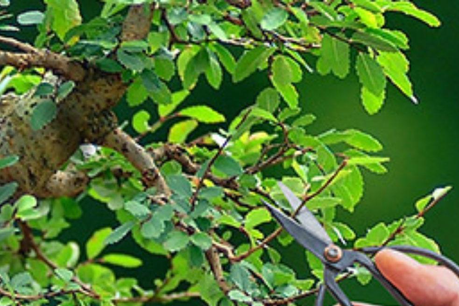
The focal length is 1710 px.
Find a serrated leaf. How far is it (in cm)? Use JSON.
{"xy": [397, 71], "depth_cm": 76.1}
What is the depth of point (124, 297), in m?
1.006
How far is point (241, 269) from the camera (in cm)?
76.4
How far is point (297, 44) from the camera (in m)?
0.762
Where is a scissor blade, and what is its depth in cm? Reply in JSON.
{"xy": [299, 232], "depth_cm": 74.1}
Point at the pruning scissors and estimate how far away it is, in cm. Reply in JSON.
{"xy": [345, 266], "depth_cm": 73.7}
